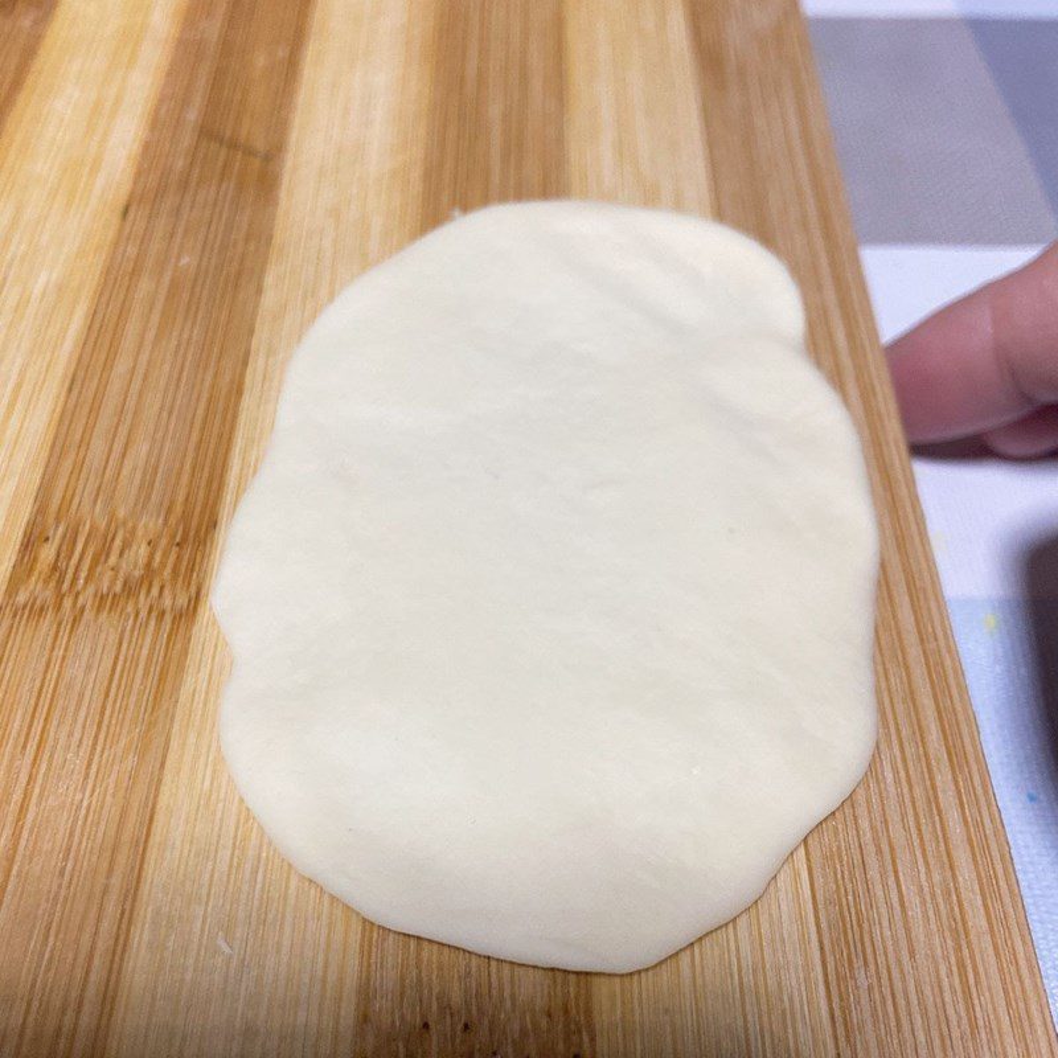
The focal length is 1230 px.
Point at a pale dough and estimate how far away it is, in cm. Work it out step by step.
Position in the image: (552, 589)
Opposite edges: (499, 954), (605, 208)
Apparent span = √((605 − 499)² + (954 − 208)²) = 753 px
Actual span ≈ 8.8 cm
Distance from the camera = focal length × actual span ÷ apparent span = 1230 × 8.8 ÷ 753 = 14.4 cm
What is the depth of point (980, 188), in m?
0.210
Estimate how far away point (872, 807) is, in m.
0.141
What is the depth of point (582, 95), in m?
0.179
